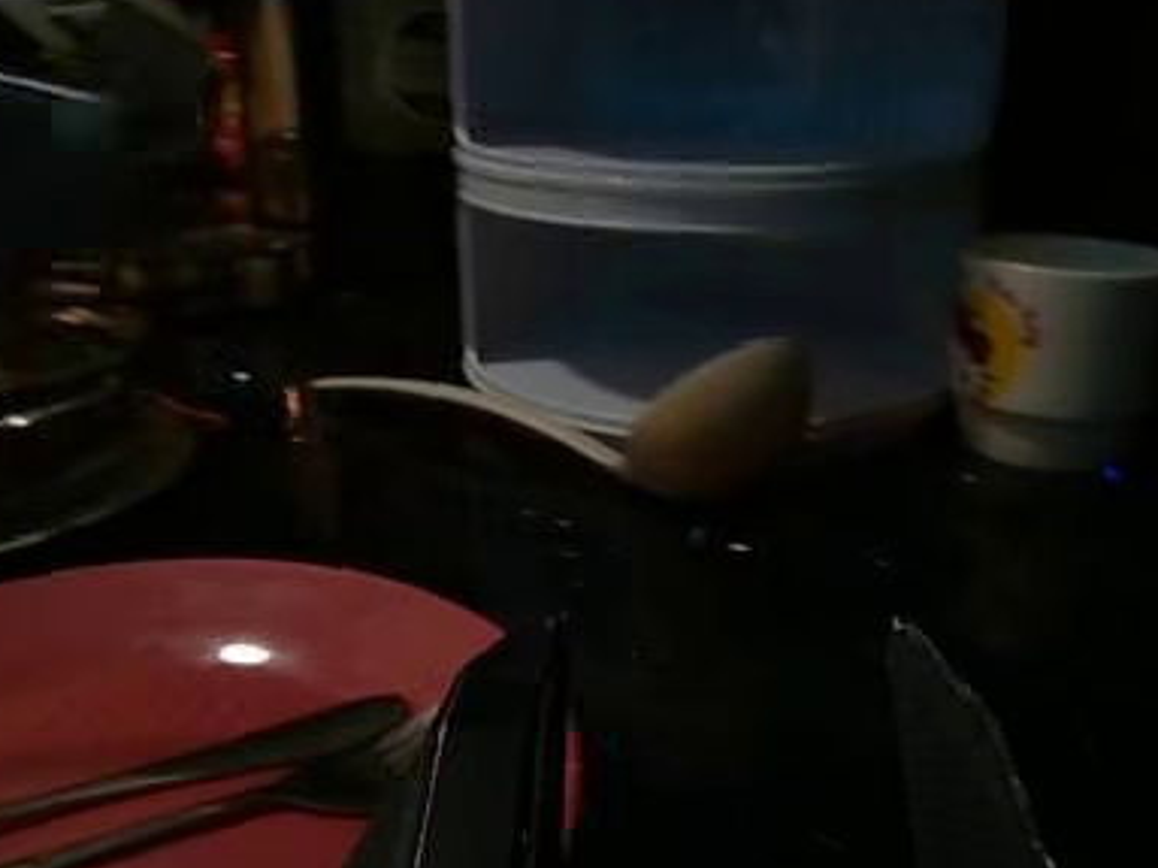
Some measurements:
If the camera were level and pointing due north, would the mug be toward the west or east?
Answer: east
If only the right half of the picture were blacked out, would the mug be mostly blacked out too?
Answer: yes
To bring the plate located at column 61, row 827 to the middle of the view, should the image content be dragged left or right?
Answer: right
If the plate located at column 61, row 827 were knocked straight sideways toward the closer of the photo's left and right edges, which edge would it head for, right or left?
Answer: left
